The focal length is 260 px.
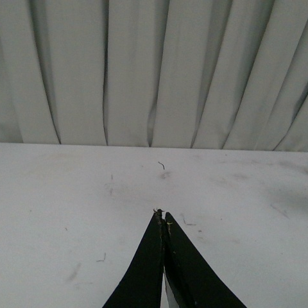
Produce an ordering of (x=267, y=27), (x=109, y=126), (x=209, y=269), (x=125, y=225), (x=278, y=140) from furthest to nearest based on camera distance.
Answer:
(x=278, y=140)
(x=109, y=126)
(x=267, y=27)
(x=125, y=225)
(x=209, y=269)

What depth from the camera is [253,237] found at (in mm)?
450

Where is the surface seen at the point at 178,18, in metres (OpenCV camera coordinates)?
(0.047, -0.262, 0.500)

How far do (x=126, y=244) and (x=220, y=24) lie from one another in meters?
0.460

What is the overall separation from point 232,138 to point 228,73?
0.575 feet

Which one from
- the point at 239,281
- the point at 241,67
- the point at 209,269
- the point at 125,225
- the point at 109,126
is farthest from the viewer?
the point at 109,126

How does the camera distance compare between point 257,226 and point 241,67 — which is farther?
point 241,67

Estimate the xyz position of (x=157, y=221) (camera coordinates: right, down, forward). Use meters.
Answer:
(0.001, 0.024, 0.090)

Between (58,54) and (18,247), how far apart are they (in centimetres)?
38.1

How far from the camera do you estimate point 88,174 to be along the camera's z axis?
1.844 ft

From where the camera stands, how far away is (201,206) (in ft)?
1.668

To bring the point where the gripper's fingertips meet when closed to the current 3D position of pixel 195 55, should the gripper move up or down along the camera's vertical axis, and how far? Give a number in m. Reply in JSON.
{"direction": "up", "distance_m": 0.229}

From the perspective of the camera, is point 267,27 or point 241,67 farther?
point 241,67

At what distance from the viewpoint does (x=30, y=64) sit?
0.523 m

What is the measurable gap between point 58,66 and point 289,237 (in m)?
0.555

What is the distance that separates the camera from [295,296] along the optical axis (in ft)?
1.196

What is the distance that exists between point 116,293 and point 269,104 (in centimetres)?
63.3

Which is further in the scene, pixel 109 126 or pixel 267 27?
pixel 109 126

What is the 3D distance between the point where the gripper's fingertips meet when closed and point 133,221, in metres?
0.370

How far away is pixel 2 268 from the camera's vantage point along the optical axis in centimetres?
35.1

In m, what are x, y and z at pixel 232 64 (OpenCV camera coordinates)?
(0.169, -0.193, 0.566)

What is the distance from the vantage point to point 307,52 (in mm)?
560

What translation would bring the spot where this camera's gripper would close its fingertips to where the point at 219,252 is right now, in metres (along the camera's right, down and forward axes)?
(0.102, 0.136, 0.313)

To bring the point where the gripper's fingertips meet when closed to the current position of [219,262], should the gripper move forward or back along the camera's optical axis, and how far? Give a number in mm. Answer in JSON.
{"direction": "forward", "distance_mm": 298}

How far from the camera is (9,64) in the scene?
0.518 metres

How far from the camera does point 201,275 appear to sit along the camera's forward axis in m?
0.068

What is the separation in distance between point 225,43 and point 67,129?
410 mm
